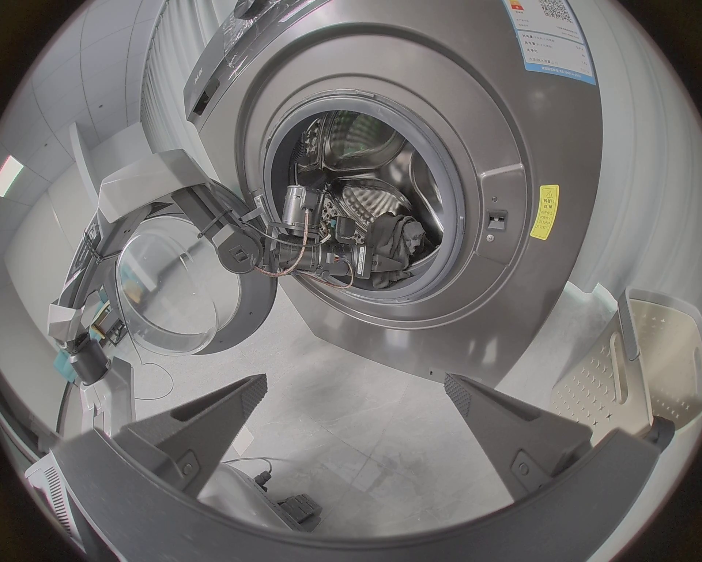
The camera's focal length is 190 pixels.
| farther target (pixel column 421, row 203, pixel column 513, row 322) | Pixel column 421, row 203 |
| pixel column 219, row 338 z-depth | 0.424 metres |
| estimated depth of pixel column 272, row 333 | 0.801 metres |
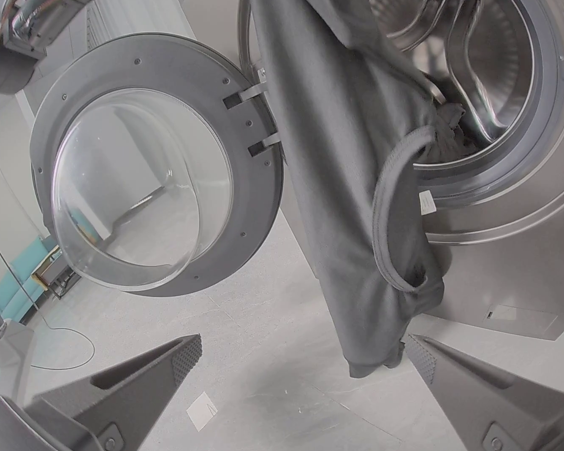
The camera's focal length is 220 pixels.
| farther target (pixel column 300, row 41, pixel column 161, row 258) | Pixel column 161, row 258 |
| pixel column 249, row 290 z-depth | 0.725 metres |
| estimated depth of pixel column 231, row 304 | 0.708 metres |
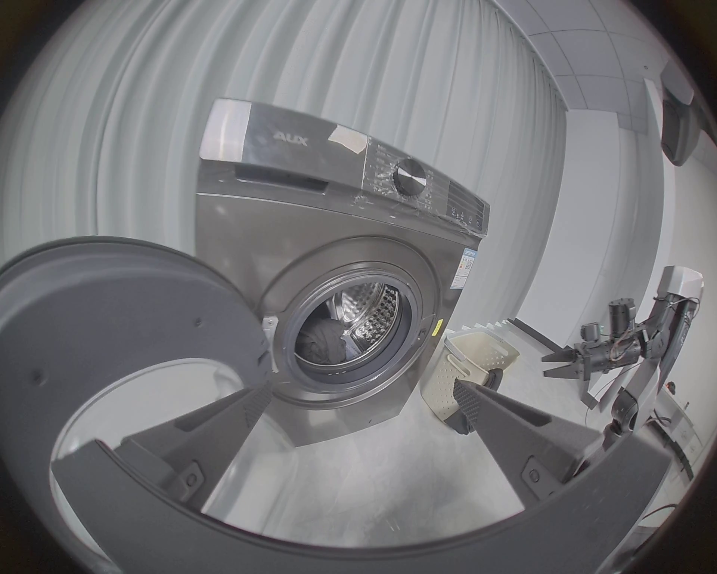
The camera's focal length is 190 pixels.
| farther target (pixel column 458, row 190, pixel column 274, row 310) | Pixel column 458, row 190 |
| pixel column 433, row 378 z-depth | 0.789 metres |
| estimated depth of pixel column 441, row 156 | 0.829 metres |
